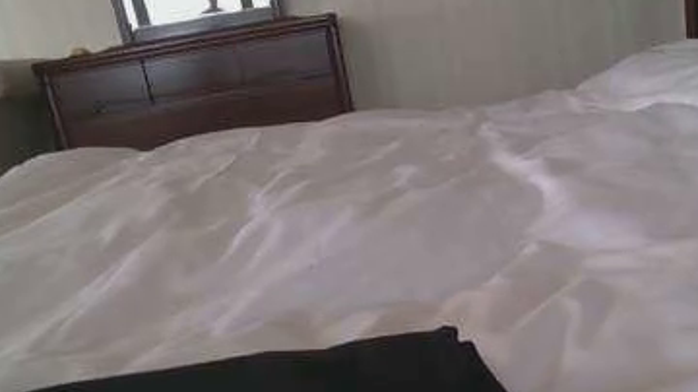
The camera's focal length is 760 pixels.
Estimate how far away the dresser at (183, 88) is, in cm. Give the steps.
True span: about 112.8 cm
Edge pixels: (51, 112), (341, 61)
Apparent span = sqrt((341 - 51)^2 + (112 - 61)^2) = 294 px
Depth = focal length * true span / apparent span = 760 * 112.8 / 294 = 291.6 cm
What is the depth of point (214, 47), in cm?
288.1
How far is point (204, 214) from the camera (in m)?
0.799
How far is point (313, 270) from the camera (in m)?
0.547
